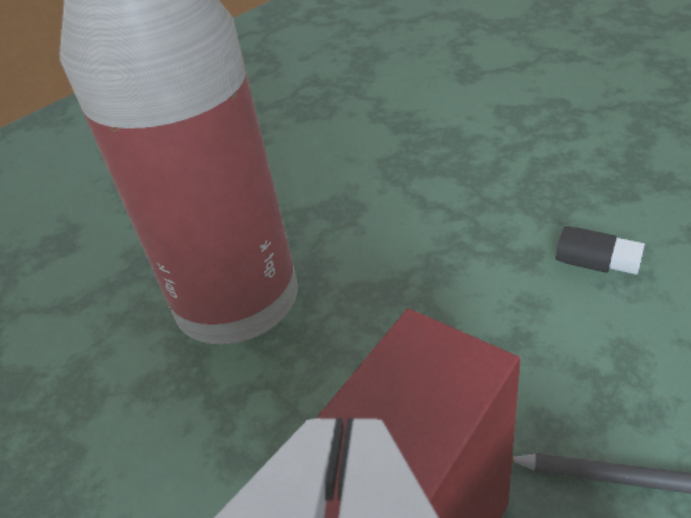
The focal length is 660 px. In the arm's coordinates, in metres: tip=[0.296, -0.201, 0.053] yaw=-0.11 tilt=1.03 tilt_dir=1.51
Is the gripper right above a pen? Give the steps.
Pen: at (677, 481)
Where the gripper would land if lowered vertically: (358, 485)
Gap right in the image ≈ 0.110 m
Gap up in the image ≈ 0.042 m
Image right, in the arm's axes = (cos(yaw), sin(yaw)) = (cos(-0.11), sin(-0.11)) = (0.994, -0.110)
Image up, in the arm's axes = (-sin(yaw), cos(yaw)) = (0.110, 0.994)
Move = gap right × image right + gap up × image up = 0.110 × (0.994, -0.110) + 0.042 × (0.110, 0.994) = (0.114, 0.030) m
Goal = tip + move = (0.296, -0.201) + (0.114, 0.030) = (0.410, -0.171) m
Distance to move = √(0.114² + 0.030²) = 0.118 m
Lined up (within 0.02 m)? 0.118 ≥ 0.02, so no
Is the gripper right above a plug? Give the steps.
Plug: at (599, 250)
Where the gripper would land if lowered vertically: (358, 485)
Gap right in the image ≈ 0.108 m
Gap up in the image ≈ 0.163 m
Image right, in the arm's axes = (cos(yaw), sin(yaw)) = (cos(-0.11), sin(-0.11)) = (0.994, -0.110)
Image up, in the arm's axes = (-sin(yaw), cos(yaw)) = (0.110, 0.994)
Move = gap right × image right + gap up × image up = 0.108 × (0.994, -0.110) + 0.163 × (0.110, 0.994) = (0.125, 0.150) m
Goal = tip + move = (0.296, -0.201) + (0.125, 0.150) = (0.421, -0.051) m
Distance to move = √(0.125² + 0.150²) = 0.195 m
Lined up (within 0.02 m)? 0.195 ≥ 0.02, so no
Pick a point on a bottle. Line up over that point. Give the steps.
Bottle: at (174, 123)
Where the gripper would land if lowered vertically: (358, 485)
Gap right in the image ≈ -0.069 m
Gap up in the image ≈ 0.128 m
Image right, in the arm's axes = (cos(yaw), sin(yaw)) = (cos(-0.11), sin(-0.11)) = (0.994, -0.110)
Image up, in the arm's axes = (-sin(yaw), cos(yaw)) = (0.110, 0.994)
Move = gap right × image right + gap up × image up = -0.069 × (0.994, -0.110) + 0.128 × (0.110, 0.994) = (-0.055, 0.135) m
Goal = tip + move = (0.296, -0.201) + (-0.055, 0.135) = (0.241, -0.066) m
Distance to move = √((-0.055)² + 0.135²) = 0.146 m
Already lined up (within 0.02 m)? 0.146 ≥ 0.02, so no
